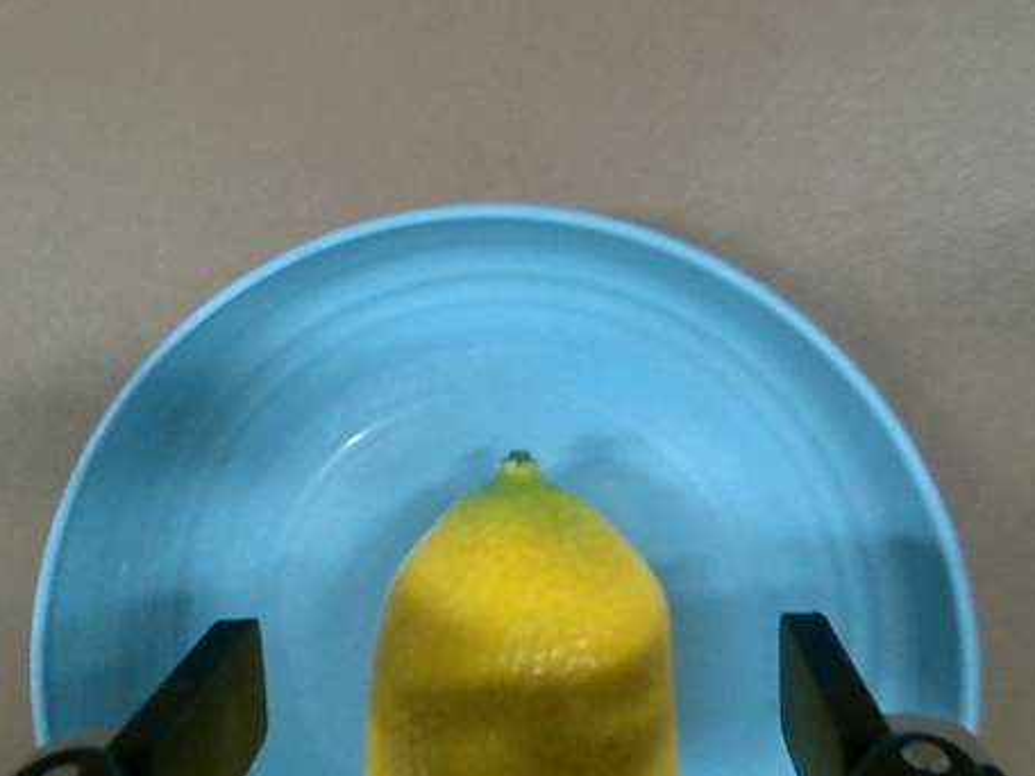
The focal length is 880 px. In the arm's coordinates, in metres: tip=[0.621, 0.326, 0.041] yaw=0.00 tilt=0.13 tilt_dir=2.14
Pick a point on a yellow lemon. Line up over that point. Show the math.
Yellow lemon: at (525, 670)
Spot straight below the gripper: (523, 627)
Offset right in the picture ≈ 0.002 m
Offset up in the picture ≈ -0.001 m
Picture right, in the arm's axes = (cos(yaw), sin(yaw)) = (cos(0.00), sin(0.00)) = (1.000, 0.000)
Picture up, in the arm's axes = (-sin(yaw), cos(yaw)) = (0.000, 1.000)
Move = offset right · picture right + offset up · picture up = 0.002 · (1.000, 0.000) + (-0.001) · (0.000, 1.000) = (0.002, -0.001) m
Target = tip + move = (0.621, 0.326) + (0.002, -0.001) = (0.623, 0.325) m
Distance to move = √(0.002² + (-0.001)²) = 0.002 m
Lined up before moving (within 0.02 m)? 0.002 < 0.02, so yes
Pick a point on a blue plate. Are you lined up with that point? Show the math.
Blue plate: at (262, 418)
Spot straight below the gripper: (523, 627)
Offset right in the picture ≈ -0.062 m
Offset up in the picture ≈ 0.036 m
Picture right, in the arm's axes = (cos(yaw), sin(yaw)) = (cos(0.00), sin(0.00)) = (1.000, 0.000)
Picture up, in the arm's axes = (-sin(yaw), cos(yaw)) = (0.000, 1.000)
Move = offset right · picture right + offset up · picture up = -0.062 · (1.000, 0.000) + 0.036 · (0.000, 1.000) = (-0.062, 0.036) m
Target = tip + move = (0.621, 0.326) + (-0.062, 0.036) = (0.559, 0.362) m
Distance to move = √((-0.062)² + 0.036²) = 0.072 m
Lined up (within 0.02 m)? 0.072 ≥ 0.02, so no
